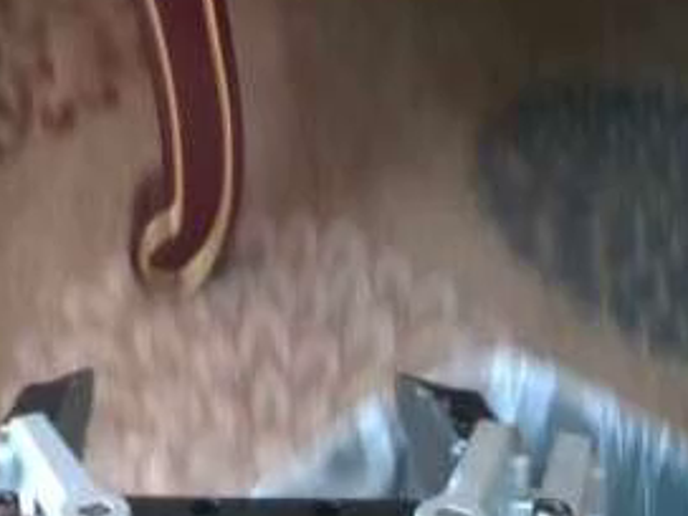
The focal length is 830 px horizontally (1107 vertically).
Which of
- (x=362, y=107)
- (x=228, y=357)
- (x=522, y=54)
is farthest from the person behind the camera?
(x=522, y=54)

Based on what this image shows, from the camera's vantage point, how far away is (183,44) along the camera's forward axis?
2.010ft

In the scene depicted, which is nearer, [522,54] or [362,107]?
[362,107]

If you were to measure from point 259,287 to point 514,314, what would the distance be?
224 millimetres

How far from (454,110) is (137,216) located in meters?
0.409

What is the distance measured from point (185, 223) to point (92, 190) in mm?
156

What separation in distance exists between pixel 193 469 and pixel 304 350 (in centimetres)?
13.2

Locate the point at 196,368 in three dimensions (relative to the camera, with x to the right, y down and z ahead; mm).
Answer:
(-123, 66, 672)

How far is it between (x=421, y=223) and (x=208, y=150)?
9.74 inches

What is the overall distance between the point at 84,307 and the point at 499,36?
60.8 centimetres

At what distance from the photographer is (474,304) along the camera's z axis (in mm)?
761

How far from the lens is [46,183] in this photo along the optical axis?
0.790m

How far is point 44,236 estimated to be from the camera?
0.743 m

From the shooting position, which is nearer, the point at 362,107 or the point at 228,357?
the point at 228,357

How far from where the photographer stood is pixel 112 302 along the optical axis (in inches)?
27.71

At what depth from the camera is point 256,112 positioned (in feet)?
2.982

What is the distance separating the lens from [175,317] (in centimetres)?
70.3

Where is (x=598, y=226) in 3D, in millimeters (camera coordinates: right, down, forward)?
(240, -27, 852)

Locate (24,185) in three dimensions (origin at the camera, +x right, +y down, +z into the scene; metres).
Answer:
(-0.320, -0.053, 0.782)

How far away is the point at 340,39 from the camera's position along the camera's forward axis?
1.026m

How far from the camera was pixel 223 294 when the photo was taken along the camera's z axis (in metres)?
0.728

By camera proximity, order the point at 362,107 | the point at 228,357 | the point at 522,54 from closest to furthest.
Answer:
the point at 228,357, the point at 362,107, the point at 522,54
